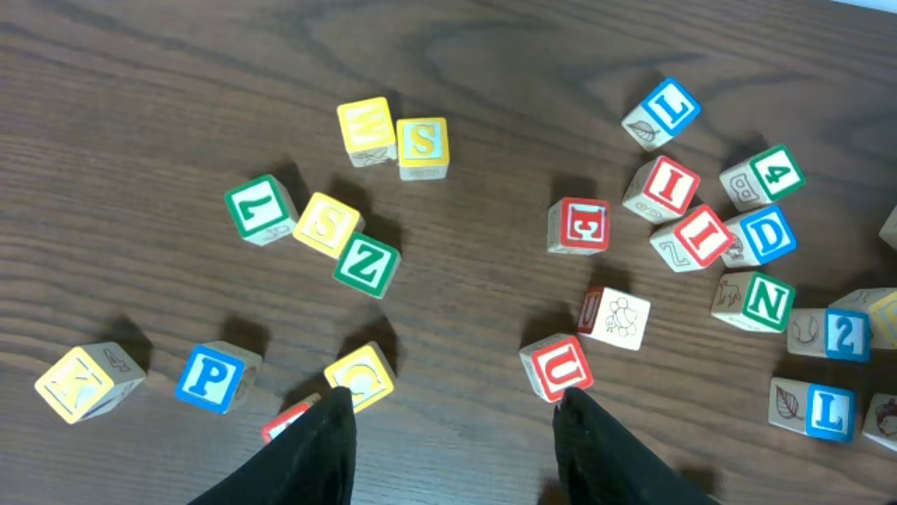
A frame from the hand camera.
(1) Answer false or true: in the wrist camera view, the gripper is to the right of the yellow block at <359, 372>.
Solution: true
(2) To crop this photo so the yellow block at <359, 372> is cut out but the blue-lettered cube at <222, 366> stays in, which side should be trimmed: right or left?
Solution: right
